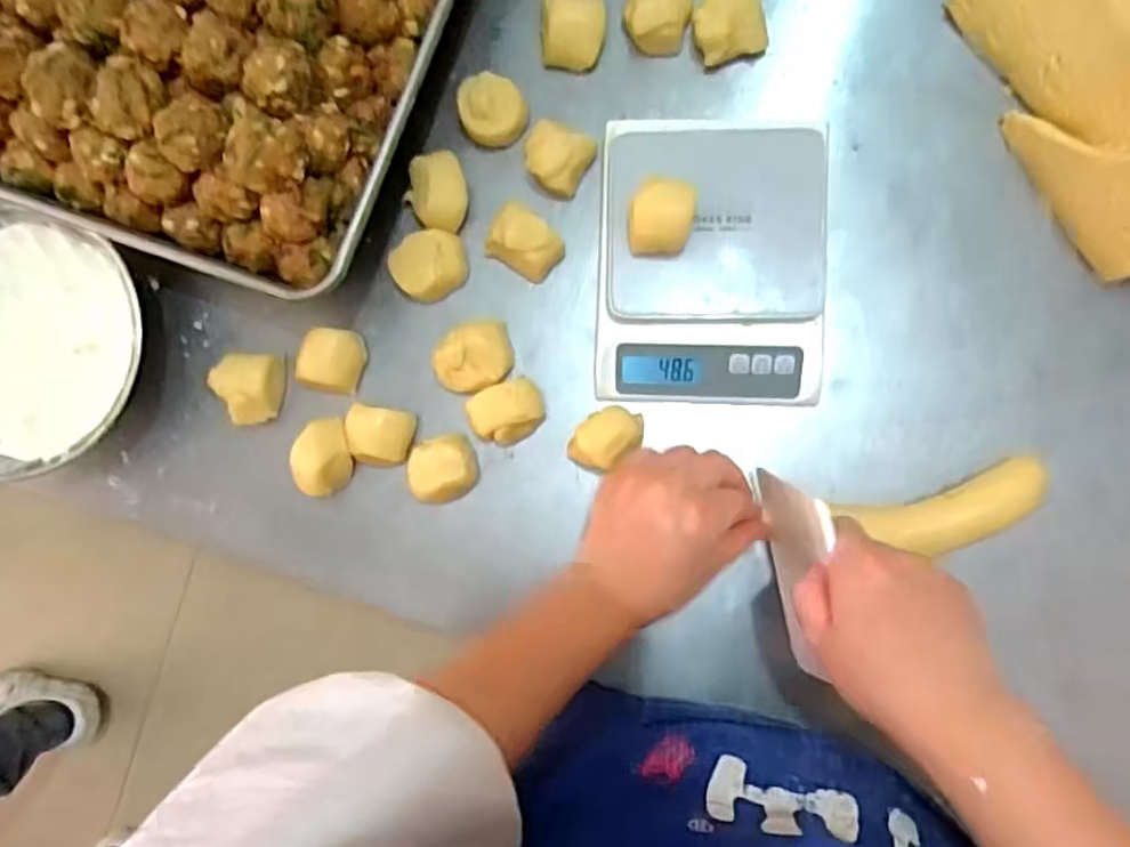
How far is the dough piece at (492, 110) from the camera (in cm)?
53.1
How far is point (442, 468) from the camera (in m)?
0.507
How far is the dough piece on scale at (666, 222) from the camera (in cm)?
48.3
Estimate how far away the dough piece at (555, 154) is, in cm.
52.8
